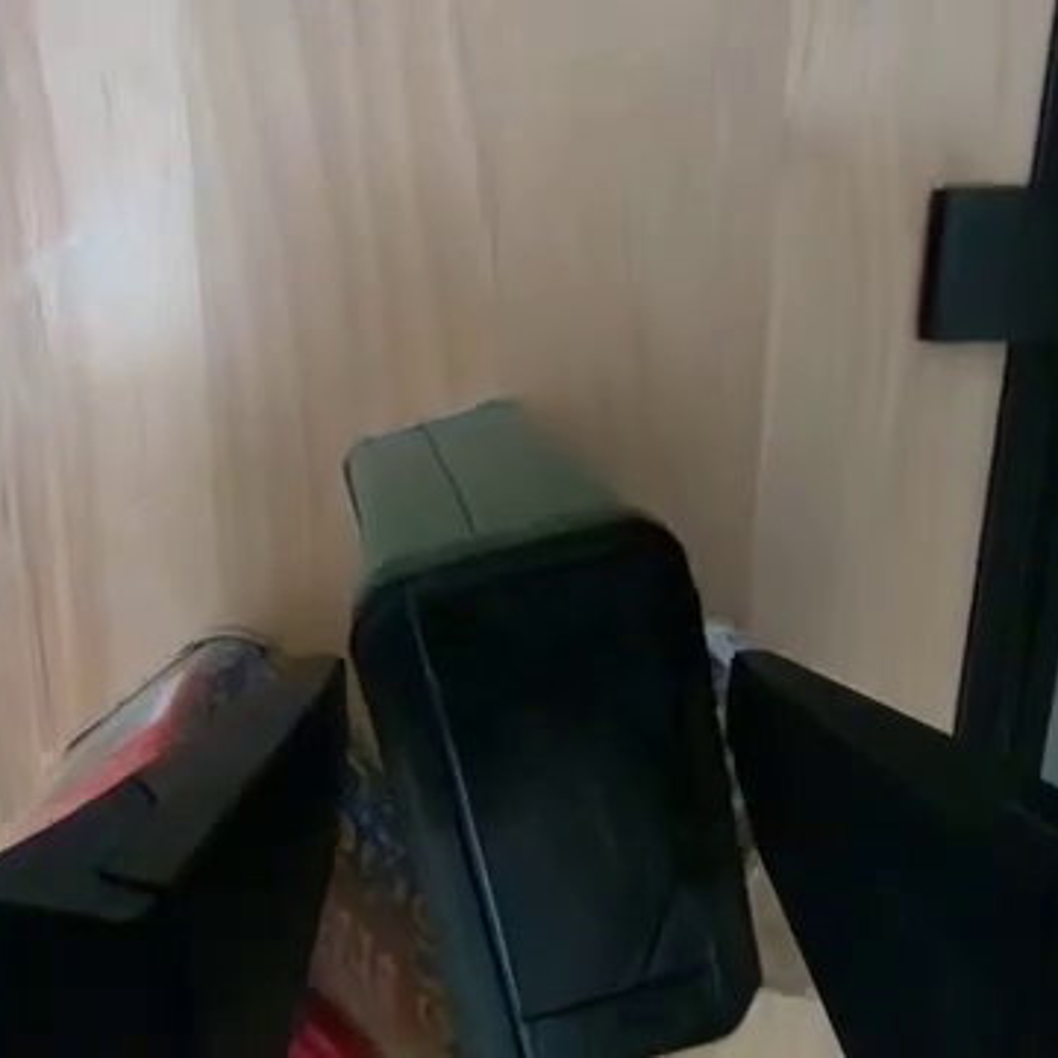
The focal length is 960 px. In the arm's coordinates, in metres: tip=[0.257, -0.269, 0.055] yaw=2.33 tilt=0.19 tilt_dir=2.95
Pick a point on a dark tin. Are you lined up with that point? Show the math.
Dark tin: at (536, 768)
Going straight down, the gripper lands at: (524, 704)
Gap right in the image ≈ -0.005 m
Gap up in the image ≈ 0.005 m (measured parallel to the ground, though from here the point appears below the landing spot)
Image right, in the arm's axes = (cos(yaw), sin(yaw)) = (cos(2.33), sin(2.33)) = (-0.688, 0.725)
Image up, in the arm's axes = (-sin(yaw), cos(yaw)) = (-0.725, -0.688)
Move = gap right · image right + gap up · image up = -0.005 · (-0.688, 0.725) + 0.005 · (-0.725, -0.688) = (0.000, -0.007) m
Target = tip + move = (0.257, -0.269) + (0.000, -0.007) = (0.257, -0.276) m
Length of the move = √(0.000² + (-0.007)²) = 0.007 m
Lined up (within 0.02 m)? 0.007 < 0.02, so yes
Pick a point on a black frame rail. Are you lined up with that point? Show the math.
Black frame rail: at (1018, 442)
Going straight down, the gripper lands at: (524, 704)
Gap right in the image ≈ 0.101 m
Gap up in the image ≈ 0.021 m
Image right, in the arm's axes = (cos(yaw), sin(yaw)) = (cos(2.33), sin(2.33)) = (-0.688, 0.725)
Image up, in the arm's axes = (-sin(yaw), cos(yaw)) = (-0.725, -0.688)
Move = gap right · image right + gap up · image up = 0.101 · (-0.688, 0.725) + 0.021 · (-0.725, -0.688) = (-0.085, 0.059) m
Target = tip + move = (0.257, -0.269) + (-0.085, 0.059) = (0.172, -0.210) m
Length of the move = √((-0.085)² + 0.059²) = 0.103 m
Lined up (within 0.02 m)? 0.103 ≥ 0.02, so no
